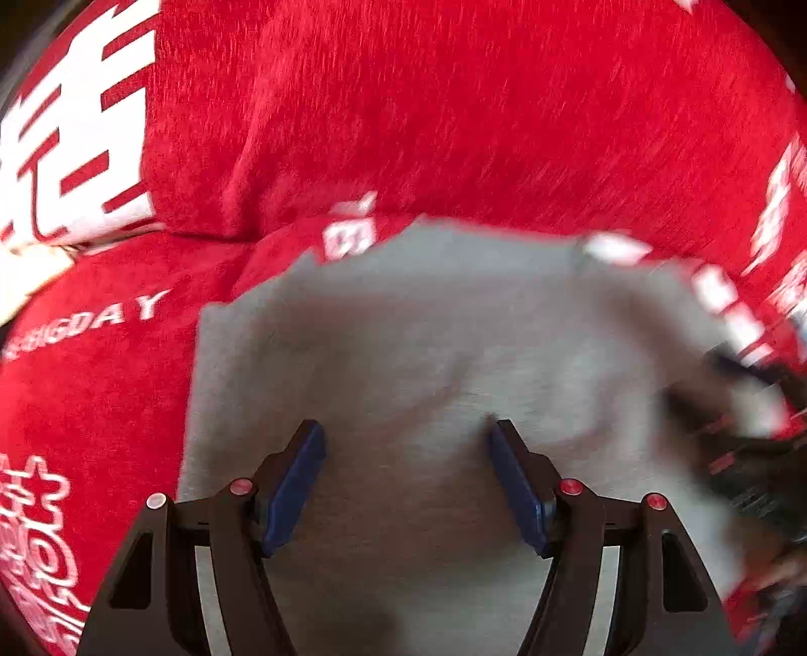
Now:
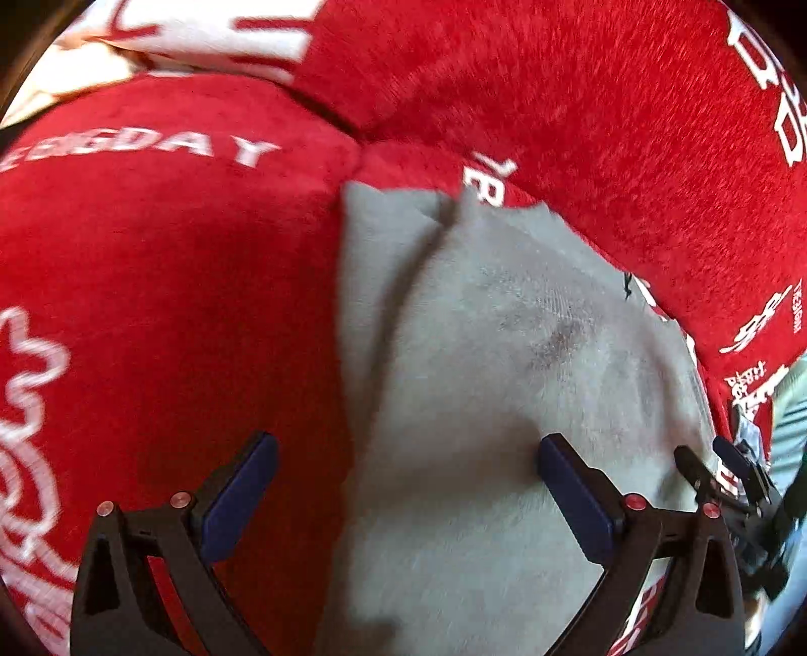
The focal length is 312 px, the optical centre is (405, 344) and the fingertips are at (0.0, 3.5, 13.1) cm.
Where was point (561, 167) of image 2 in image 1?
[410, 171]
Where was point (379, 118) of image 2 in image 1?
[235, 224]
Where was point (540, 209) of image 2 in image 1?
[418, 224]
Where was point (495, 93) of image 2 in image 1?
[295, 149]
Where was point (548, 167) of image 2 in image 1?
[399, 179]
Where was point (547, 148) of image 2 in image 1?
[381, 164]
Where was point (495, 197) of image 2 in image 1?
[362, 240]
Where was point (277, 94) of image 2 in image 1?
[170, 239]
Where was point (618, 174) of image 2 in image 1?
[472, 140]
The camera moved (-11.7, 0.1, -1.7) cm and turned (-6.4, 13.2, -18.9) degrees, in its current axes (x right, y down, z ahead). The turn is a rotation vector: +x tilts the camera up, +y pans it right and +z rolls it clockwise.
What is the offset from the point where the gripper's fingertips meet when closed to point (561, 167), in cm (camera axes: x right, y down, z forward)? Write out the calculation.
Same point in image 1: (410, 171)
Lens distortion: too large to triangulate
Estimated depth: about 18.9 cm
Right of the camera: about 12.0 cm
Down from the camera: about -13.6 cm
Offset = (right, down, depth) - fingertips = (12.0, -13.6, 18.9) - (0.0, 3.5, 13.1) = (12.0, -17.1, 5.8) cm
Would closing now pinch that exact spot? no
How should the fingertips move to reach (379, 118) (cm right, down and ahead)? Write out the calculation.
Same point in image 1: (235, 224)
Lens distortion: too large to triangulate
Estimated depth: about 18.4 cm
Right of the camera: about -1.9 cm
Down from the camera: about -16.6 cm
Offset = (right, down, depth) - fingertips = (-1.9, -16.6, 18.4) - (0.0, 3.5, 13.1) = (-1.9, -20.1, 5.3) cm
Would closing now pinch that exact spot? no
